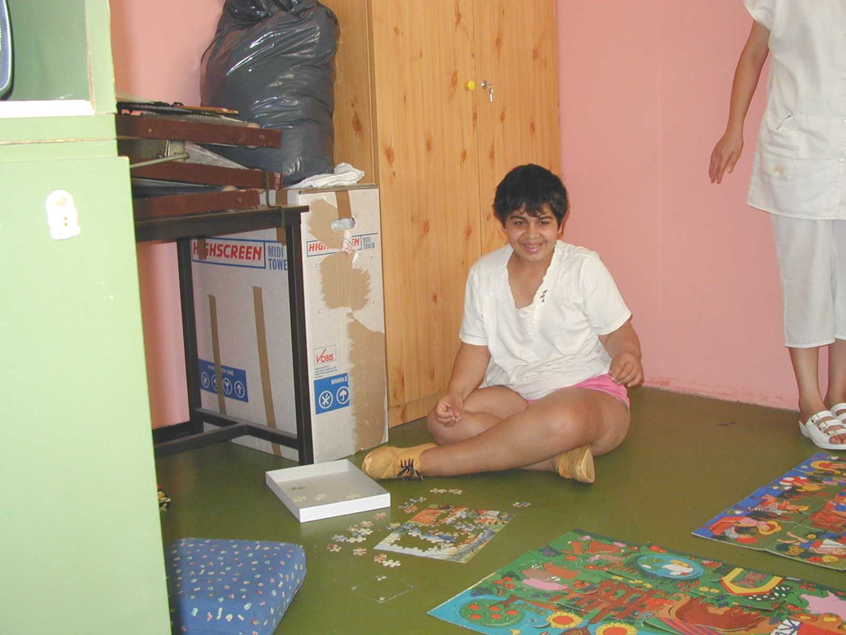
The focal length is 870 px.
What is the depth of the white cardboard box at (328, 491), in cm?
223.6
